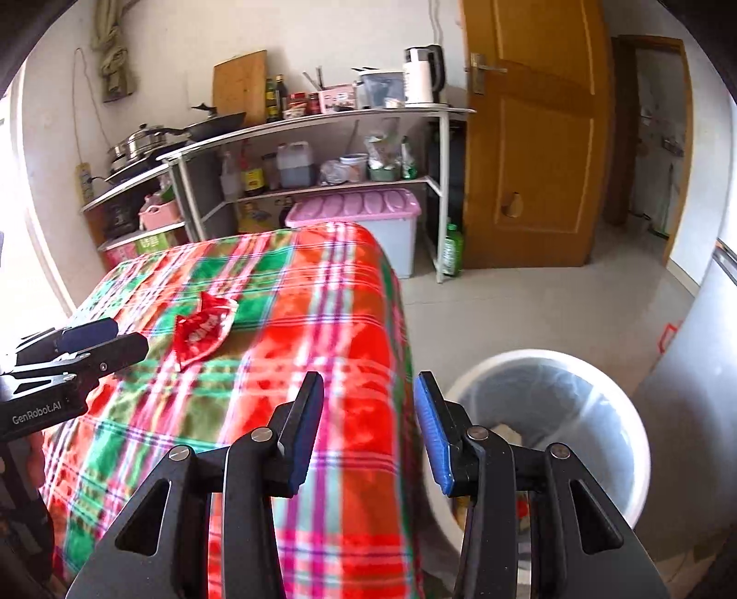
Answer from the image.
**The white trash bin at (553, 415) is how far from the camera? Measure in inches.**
Approximately 11.2 inches.

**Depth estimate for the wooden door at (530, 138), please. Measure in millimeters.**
Approximately 859 millimeters.

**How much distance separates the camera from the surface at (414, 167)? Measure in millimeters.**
Approximately 1147 millimeters.

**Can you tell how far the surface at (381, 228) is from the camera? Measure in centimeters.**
Approximately 105.3 centimeters.

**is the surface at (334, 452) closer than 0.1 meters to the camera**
No.

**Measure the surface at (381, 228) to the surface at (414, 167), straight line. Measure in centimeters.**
Approximately 37.4 centimeters.

